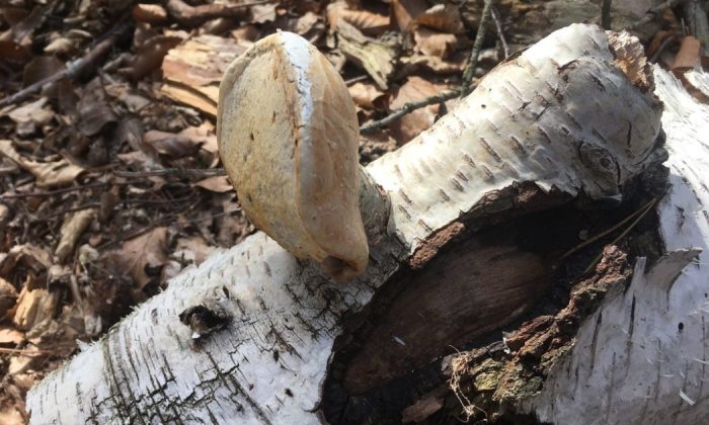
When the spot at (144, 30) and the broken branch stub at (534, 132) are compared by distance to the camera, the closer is the broken branch stub at (534, 132).
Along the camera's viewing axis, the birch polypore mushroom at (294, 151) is 341 millimetres out.
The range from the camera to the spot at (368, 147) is 649 millimetres.
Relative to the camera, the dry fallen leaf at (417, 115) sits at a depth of 654 millimetres.
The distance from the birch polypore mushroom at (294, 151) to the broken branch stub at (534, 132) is 133 millimetres.
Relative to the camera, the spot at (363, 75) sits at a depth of 697 millimetres.
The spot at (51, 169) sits 683 millimetres from the camera.
